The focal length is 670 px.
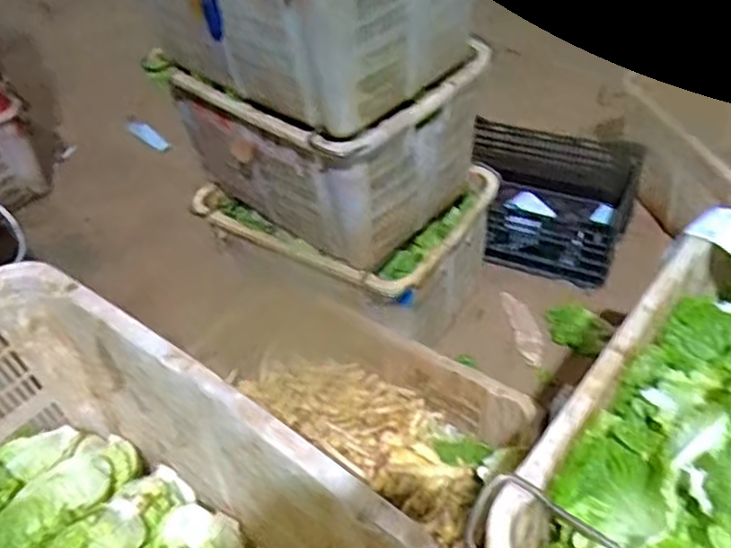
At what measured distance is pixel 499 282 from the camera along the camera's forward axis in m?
1.855

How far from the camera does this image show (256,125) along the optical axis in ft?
4.448

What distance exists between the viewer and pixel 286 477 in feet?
2.100

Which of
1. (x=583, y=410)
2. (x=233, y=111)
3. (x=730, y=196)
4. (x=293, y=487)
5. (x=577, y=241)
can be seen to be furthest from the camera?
(x=577, y=241)

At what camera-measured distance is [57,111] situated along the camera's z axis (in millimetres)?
2565

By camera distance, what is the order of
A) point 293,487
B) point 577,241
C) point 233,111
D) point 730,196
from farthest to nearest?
point 577,241
point 730,196
point 233,111
point 293,487

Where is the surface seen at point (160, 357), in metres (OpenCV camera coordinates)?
(-0.219, 0.089, 0.719)

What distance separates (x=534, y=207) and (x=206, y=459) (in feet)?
5.033

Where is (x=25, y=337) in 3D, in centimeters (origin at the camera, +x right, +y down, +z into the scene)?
(-43.5, 8.1, 86.3)

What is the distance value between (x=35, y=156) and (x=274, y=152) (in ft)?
4.675

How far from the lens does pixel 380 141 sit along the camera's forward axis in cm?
127.0

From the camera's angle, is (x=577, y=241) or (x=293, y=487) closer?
(x=293, y=487)

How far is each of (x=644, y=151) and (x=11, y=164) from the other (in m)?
2.060

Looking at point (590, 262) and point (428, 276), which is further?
point (590, 262)

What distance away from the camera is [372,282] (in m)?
1.443

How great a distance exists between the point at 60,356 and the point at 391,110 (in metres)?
0.723

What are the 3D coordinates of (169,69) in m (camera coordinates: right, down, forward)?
(-0.431, -0.449, 1.482)

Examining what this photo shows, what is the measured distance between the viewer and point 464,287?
1.807 metres

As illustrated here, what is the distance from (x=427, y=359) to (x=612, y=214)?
935 mm

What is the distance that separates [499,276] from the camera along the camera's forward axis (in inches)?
72.79

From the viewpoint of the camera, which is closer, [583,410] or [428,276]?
[583,410]

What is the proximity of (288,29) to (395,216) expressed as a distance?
0.433m

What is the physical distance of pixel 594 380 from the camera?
2.590 feet
